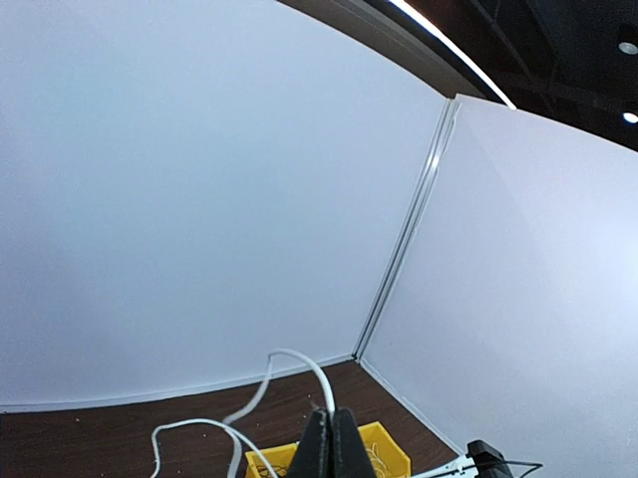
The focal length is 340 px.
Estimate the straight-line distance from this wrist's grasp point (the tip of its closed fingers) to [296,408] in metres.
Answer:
0.86

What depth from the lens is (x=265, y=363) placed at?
0.94 m

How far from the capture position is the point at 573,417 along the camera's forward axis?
24.54 inches

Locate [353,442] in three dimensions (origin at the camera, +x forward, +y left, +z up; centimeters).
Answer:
(7.2, -0.6, -4.7)

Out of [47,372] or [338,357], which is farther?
[338,357]

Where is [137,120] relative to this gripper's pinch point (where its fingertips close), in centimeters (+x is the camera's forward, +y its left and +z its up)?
(39.8, 33.3, 27.6)

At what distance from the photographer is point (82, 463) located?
46.5 centimetres

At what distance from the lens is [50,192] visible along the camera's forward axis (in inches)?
17.24

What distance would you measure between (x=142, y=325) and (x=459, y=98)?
3.532 feet

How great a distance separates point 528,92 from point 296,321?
148.40 inches

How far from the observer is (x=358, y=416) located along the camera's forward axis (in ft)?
2.91

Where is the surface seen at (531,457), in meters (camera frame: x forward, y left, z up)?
(0.688, -0.566, -0.578)

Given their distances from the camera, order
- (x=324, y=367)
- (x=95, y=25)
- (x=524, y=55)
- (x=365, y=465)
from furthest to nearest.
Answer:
(x=524, y=55) → (x=324, y=367) → (x=95, y=25) → (x=365, y=465)

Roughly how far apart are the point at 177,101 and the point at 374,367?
40.54 inches

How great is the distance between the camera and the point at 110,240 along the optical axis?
54.5cm

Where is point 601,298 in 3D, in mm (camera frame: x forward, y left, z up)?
(612, -654, -117)

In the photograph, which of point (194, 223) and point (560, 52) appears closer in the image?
point (194, 223)

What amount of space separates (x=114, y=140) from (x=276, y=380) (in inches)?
30.29

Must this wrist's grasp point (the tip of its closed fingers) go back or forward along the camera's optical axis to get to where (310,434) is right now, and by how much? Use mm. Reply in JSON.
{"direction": "back", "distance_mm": 17}

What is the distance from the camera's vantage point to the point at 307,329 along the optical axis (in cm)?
98.9

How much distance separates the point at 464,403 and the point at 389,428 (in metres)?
0.24

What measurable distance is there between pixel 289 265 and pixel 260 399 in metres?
0.38

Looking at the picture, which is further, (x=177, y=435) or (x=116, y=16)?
(x=177, y=435)

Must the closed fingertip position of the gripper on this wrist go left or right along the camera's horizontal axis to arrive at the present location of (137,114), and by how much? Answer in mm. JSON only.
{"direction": "left", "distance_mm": 331}

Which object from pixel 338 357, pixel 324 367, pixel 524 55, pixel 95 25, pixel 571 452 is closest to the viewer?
pixel 95 25

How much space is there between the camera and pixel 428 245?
1.01 metres

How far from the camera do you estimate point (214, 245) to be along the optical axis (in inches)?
27.26
